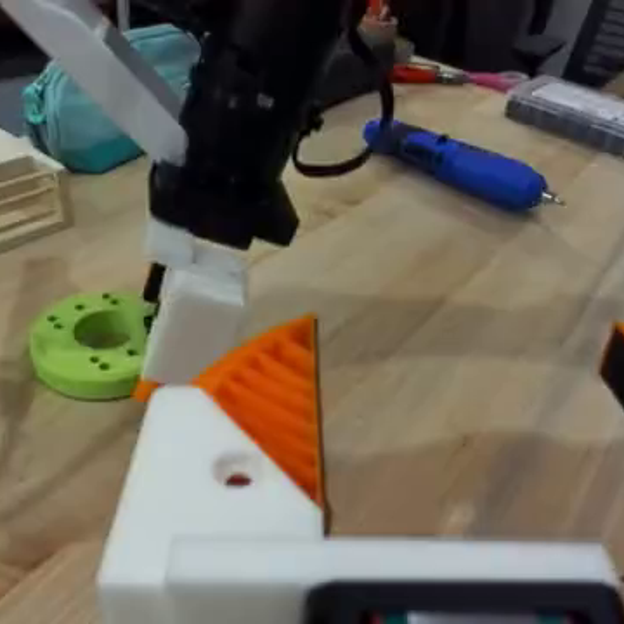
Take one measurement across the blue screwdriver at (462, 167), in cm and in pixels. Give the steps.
Physical span ≈ 4.2 cm
Endpoints: (455, 186), (471, 146)
Apparent span = √((471 - 455)² + (186 - 146)²) = 43 px
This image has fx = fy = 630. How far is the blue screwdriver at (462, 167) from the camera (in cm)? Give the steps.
Distance = focal length × physical span / apparent span = 630 × 4.2 / 43 = 61.5 cm
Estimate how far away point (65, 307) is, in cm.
40.4
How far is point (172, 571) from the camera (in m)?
0.100
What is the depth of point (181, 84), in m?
0.669
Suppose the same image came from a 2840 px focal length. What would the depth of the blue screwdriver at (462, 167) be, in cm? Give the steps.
Distance = focal length × physical span / apparent span = 2840 × 4.2 / 43 = 277.4 cm
